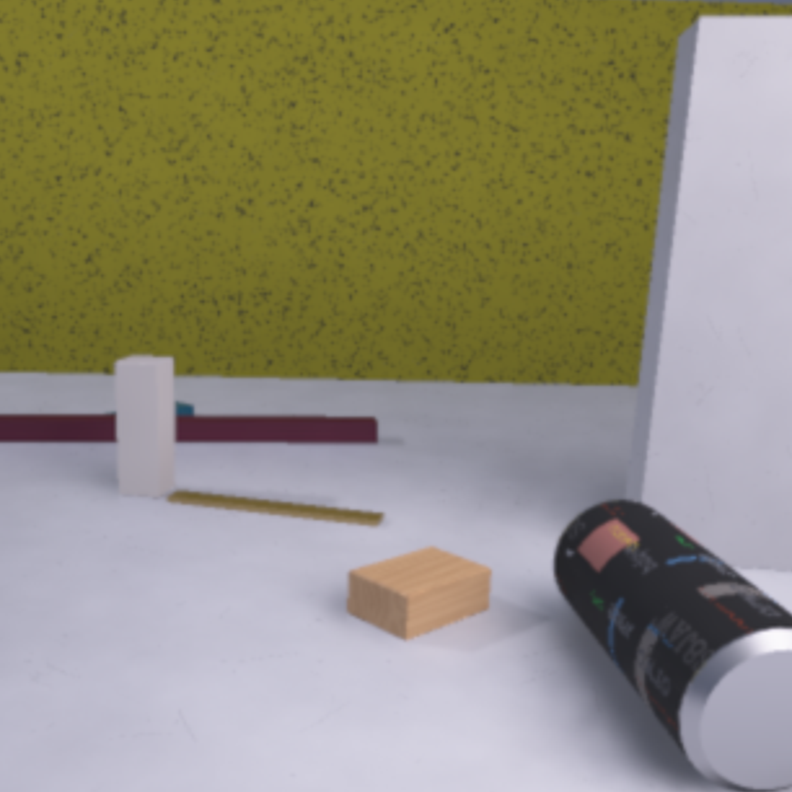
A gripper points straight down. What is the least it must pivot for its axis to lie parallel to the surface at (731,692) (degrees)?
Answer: 1°
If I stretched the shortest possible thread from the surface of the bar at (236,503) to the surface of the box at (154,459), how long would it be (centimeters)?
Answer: 0.7 centimeters
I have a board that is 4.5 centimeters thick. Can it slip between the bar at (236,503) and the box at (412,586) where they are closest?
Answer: Yes
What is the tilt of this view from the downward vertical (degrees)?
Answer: 80°
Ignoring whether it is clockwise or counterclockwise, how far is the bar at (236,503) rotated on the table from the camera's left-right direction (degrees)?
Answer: 12°
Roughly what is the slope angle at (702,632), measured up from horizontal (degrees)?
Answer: 41°
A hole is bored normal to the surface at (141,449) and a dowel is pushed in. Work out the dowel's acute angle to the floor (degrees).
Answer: 0°
